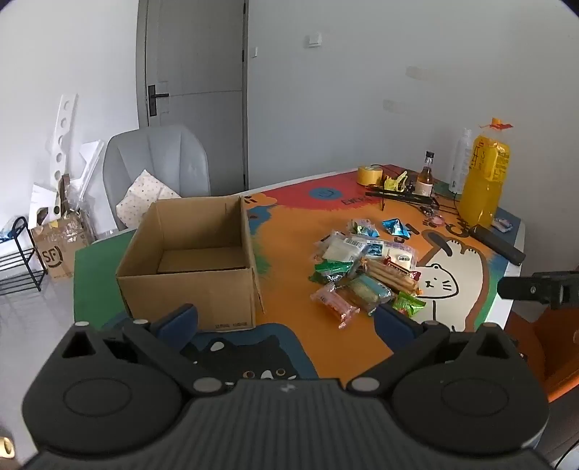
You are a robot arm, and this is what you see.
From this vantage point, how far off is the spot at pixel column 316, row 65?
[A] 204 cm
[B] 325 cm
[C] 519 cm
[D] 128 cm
[D]
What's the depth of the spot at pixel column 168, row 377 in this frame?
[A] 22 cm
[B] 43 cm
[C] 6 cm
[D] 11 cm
[C]
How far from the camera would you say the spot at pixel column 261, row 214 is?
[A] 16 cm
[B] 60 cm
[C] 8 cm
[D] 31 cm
[B]
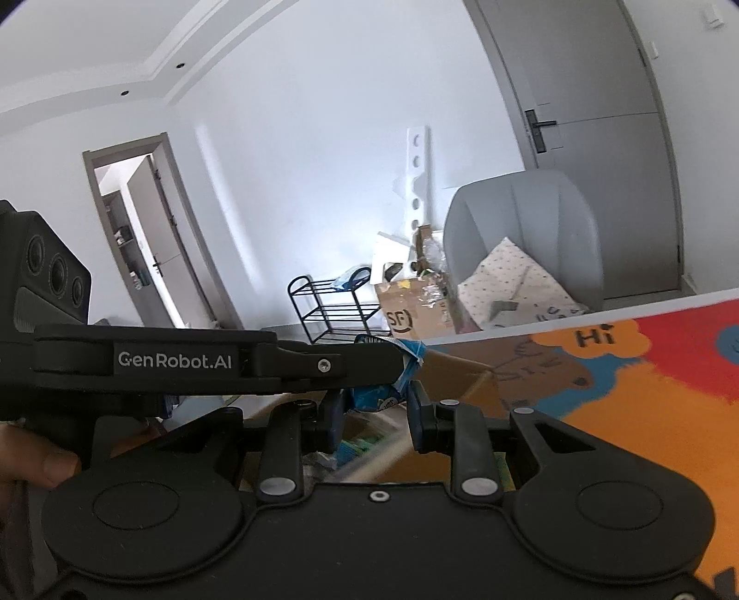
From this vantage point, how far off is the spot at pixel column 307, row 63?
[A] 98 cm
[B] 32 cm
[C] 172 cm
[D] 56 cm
[C]
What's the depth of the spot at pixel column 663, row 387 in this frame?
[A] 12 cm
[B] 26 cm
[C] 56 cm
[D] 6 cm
[B]
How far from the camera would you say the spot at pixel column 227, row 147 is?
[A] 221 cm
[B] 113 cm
[A]
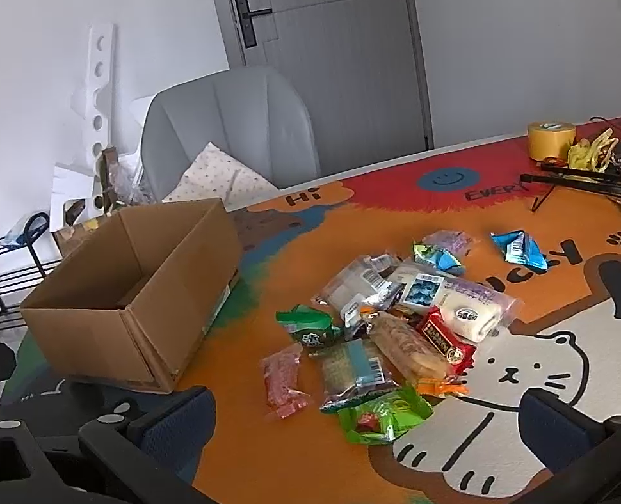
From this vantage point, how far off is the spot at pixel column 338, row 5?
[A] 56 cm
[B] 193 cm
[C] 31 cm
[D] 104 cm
[B]
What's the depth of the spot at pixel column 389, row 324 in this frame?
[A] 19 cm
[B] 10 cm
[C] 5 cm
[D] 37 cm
[D]
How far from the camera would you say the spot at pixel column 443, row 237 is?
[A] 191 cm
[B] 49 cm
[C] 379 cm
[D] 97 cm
[B]
